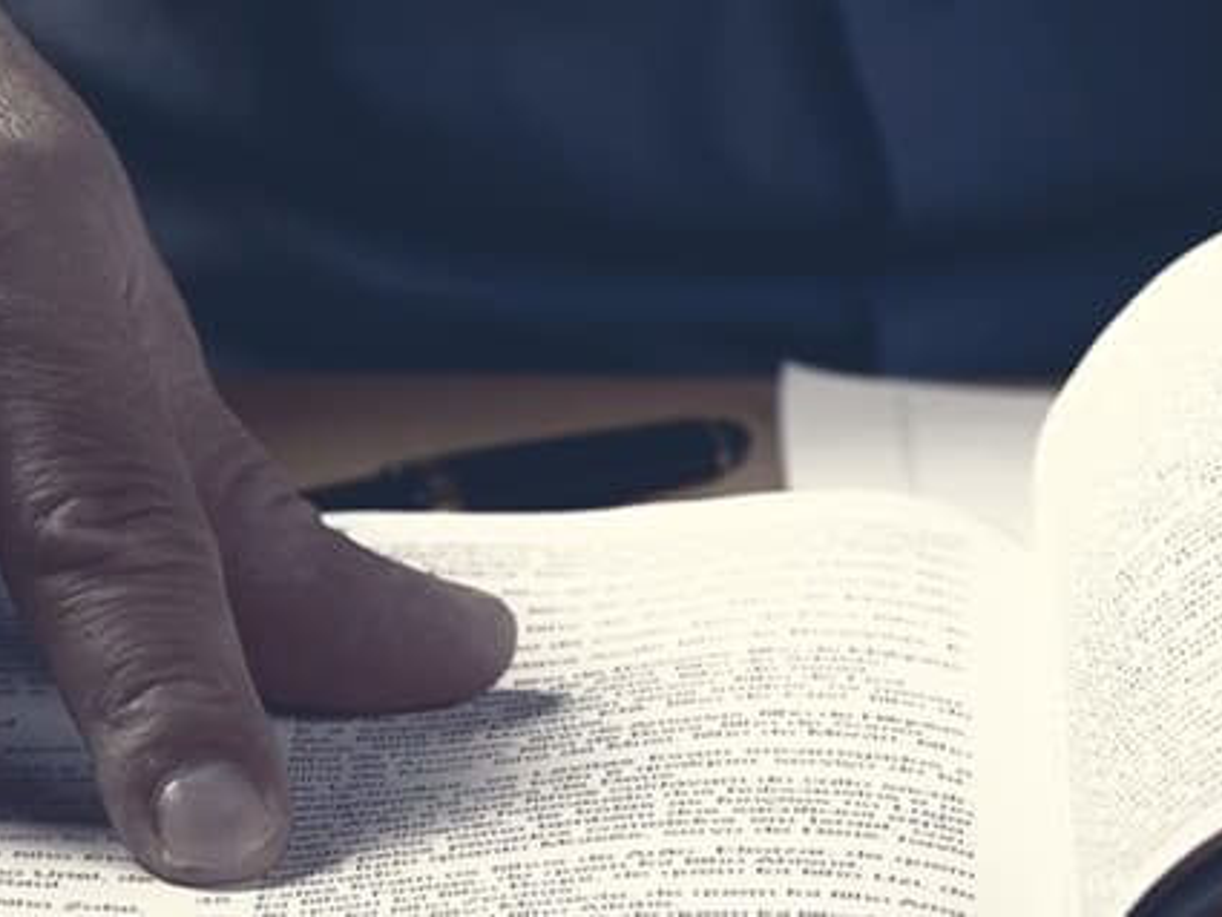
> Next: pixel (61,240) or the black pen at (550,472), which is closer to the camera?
pixel (61,240)
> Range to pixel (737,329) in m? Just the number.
0.644
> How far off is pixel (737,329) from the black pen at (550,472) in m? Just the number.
0.068
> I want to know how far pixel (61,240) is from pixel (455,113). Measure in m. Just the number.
0.143
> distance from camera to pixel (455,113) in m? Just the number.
0.629
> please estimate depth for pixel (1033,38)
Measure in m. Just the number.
0.624
